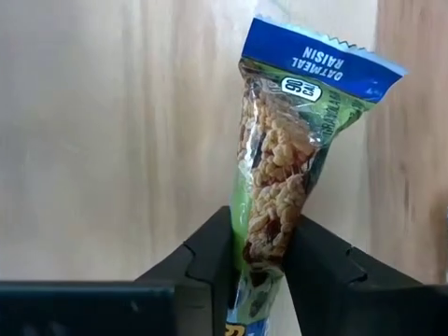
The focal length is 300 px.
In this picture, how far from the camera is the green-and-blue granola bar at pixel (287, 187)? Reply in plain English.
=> Maybe 8.0 centimeters.
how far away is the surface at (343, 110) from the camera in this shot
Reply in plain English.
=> I'd estimate 8.0 centimeters.
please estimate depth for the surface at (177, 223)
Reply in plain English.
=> It's roughly 12.1 centimeters from the lens.
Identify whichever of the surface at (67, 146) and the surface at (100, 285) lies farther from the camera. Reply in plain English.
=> The surface at (67, 146), it's more distant.
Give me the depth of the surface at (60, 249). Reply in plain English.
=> That's 11.9 centimeters.
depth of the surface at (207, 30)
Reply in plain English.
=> Roughly 11.3 centimeters.
